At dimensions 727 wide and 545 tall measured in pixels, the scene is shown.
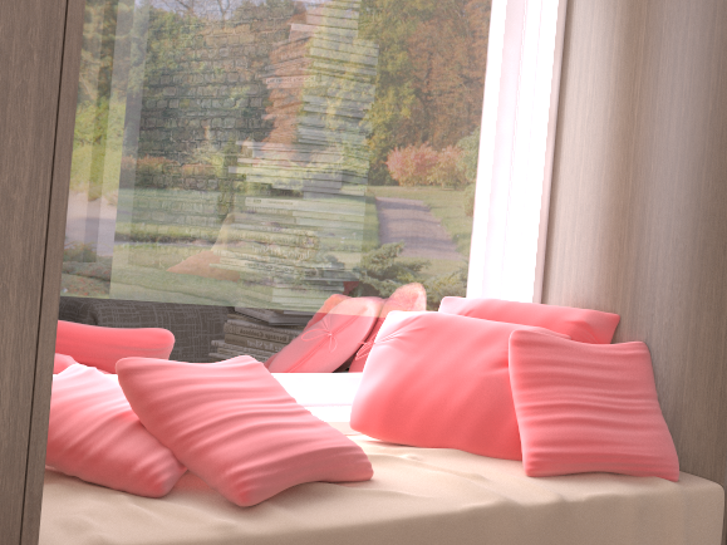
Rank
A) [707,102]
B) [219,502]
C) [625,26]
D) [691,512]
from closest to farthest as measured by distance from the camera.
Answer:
[219,502] → [691,512] → [707,102] → [625,26]

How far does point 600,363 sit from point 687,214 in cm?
38

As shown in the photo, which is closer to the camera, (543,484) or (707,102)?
(543,484)

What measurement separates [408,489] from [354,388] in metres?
0.62

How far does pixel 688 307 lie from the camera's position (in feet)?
7.81

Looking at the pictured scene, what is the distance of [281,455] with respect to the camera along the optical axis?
1863mm

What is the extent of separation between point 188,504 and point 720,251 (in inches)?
48.2

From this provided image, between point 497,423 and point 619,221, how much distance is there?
593 mm

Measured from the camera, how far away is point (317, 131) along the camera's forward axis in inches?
99.3

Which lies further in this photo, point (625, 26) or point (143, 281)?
point (625, 26)

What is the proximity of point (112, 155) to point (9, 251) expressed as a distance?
0.84 meters

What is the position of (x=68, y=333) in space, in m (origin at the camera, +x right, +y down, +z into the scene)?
(-0.59, 0.12, 2.25)

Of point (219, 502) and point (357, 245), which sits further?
point (357, 245)

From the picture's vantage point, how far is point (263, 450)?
6.08ft

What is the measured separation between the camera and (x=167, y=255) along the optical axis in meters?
2.35

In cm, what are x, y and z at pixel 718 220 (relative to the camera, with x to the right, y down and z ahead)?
(75, -11, 232)

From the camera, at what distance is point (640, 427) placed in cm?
228

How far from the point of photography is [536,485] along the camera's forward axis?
2.09 metres

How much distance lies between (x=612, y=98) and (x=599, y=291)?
1.50 ft

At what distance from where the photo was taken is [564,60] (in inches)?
108

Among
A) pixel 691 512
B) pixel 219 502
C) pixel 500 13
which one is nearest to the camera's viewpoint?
pixel 219 502

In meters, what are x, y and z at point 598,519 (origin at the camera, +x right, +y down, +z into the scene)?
(0.44, 0.46, 2.08)

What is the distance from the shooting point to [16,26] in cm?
144
